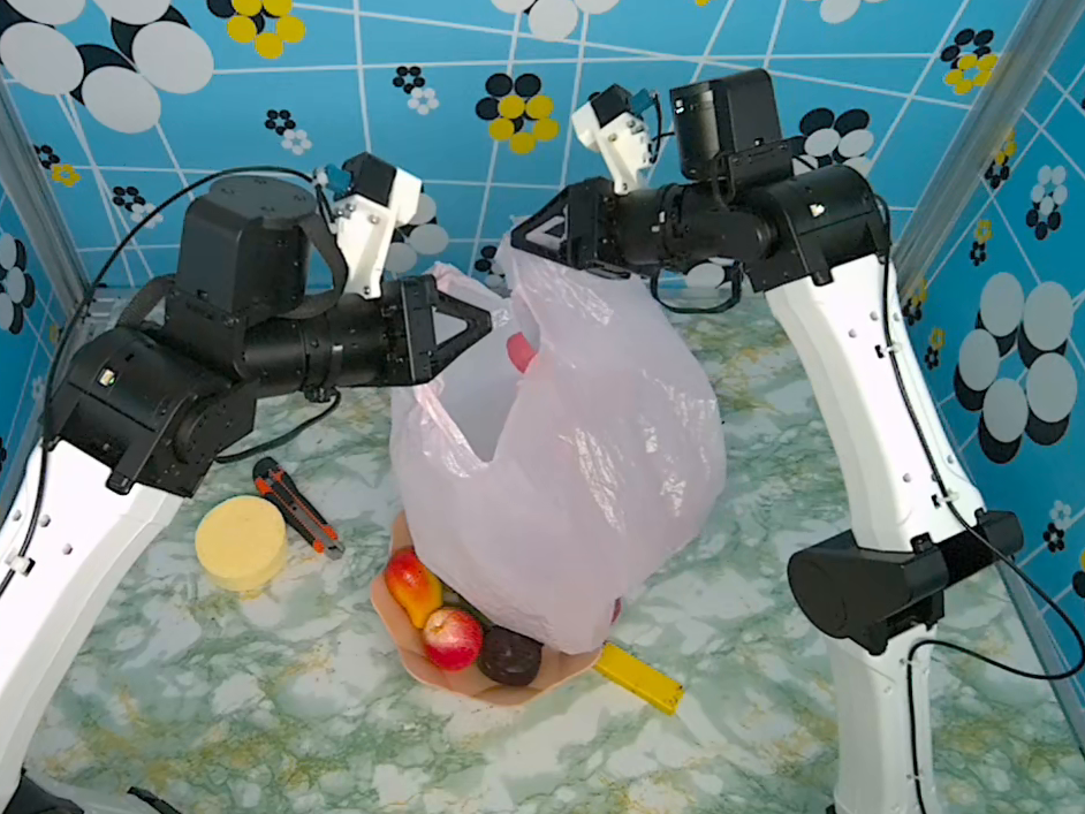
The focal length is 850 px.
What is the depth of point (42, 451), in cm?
41.6
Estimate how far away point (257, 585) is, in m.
0.947
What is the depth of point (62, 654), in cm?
41.5
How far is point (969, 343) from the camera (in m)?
1.093
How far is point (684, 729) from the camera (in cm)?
85.0
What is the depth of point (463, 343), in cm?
57.6
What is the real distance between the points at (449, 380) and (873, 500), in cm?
27.8
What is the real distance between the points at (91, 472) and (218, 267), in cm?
11.7
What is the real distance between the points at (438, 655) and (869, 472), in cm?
45.6
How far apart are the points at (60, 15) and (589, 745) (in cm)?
96.6
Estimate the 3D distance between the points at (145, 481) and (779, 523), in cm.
81.1
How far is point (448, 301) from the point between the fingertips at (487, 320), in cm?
4.4
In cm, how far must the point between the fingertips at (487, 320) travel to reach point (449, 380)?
5.5
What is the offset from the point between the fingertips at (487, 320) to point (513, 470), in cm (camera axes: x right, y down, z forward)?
1.9, 10.6, 0.7
